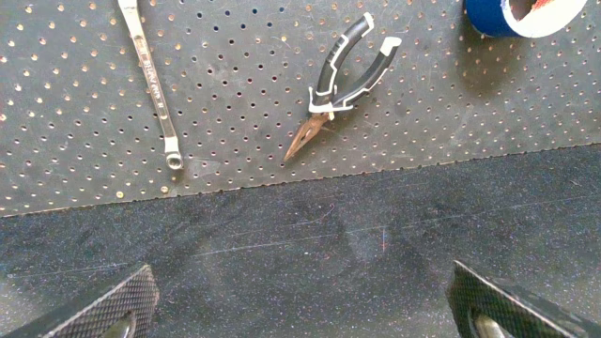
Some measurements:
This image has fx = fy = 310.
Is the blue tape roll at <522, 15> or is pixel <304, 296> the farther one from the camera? the blue tape roll at <522, 15>
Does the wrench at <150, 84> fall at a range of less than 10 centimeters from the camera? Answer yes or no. no
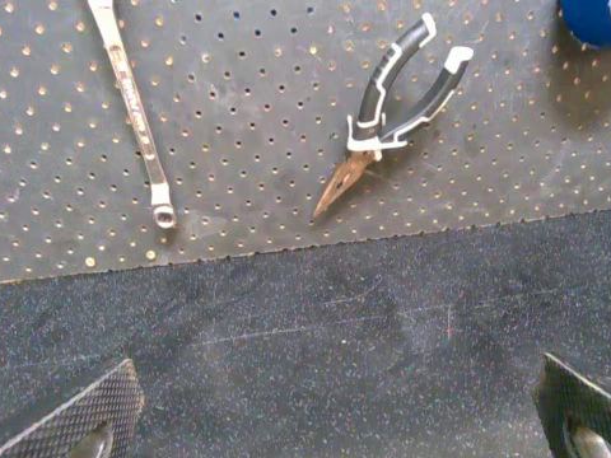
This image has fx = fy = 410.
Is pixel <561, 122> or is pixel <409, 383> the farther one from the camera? pixel <561, 122>
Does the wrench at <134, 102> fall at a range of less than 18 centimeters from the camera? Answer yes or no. no
